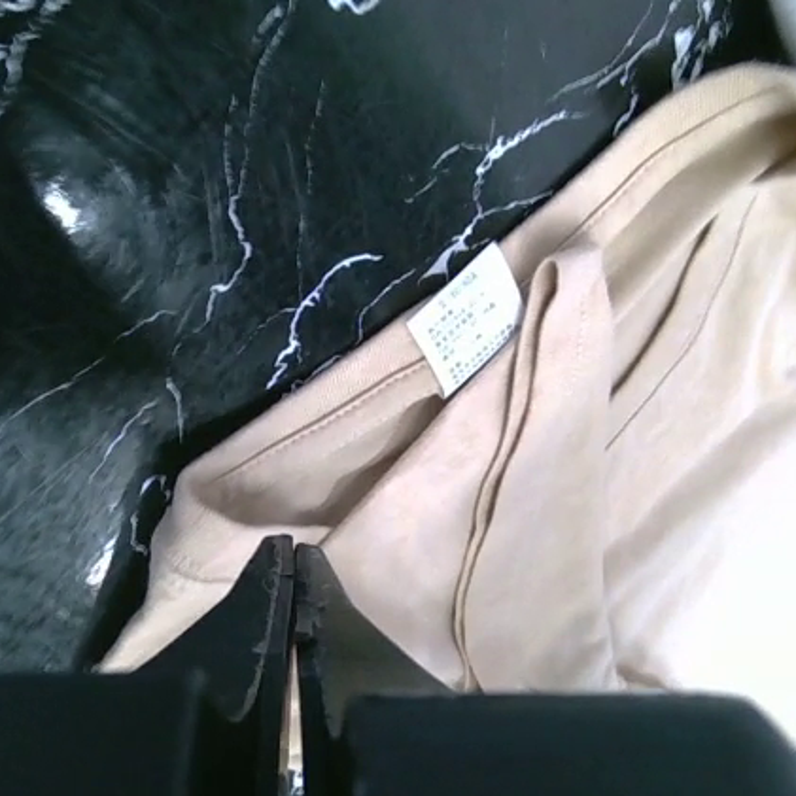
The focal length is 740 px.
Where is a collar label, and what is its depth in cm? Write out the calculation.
Location: (462, 322)
Edge pixels: (428, 361), (512, 277)
Size in pixels = √((512 - 428)² + (361 - 277)²) = 119 px
True size ≈ 2.9 cm
Distance = focal length × true size / size in pixels = 740 × 2.9 / 119 = 18.0 cm
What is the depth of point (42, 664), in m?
0.188
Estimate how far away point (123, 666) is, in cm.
19.6
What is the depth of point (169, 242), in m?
0.147
